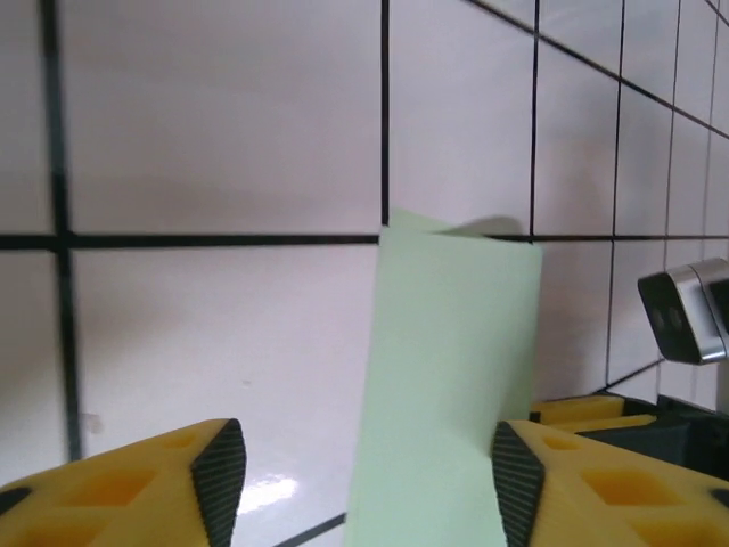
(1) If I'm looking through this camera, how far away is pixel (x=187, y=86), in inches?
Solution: 4.7 in
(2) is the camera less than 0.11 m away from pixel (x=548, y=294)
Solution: nope
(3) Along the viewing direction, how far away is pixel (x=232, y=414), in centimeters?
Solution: 13.2 cm
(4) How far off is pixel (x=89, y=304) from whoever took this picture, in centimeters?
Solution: 10.7 cm
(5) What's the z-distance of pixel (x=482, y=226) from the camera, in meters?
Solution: 0.202 m
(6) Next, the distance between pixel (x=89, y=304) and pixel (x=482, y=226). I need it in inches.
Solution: 6.1 in
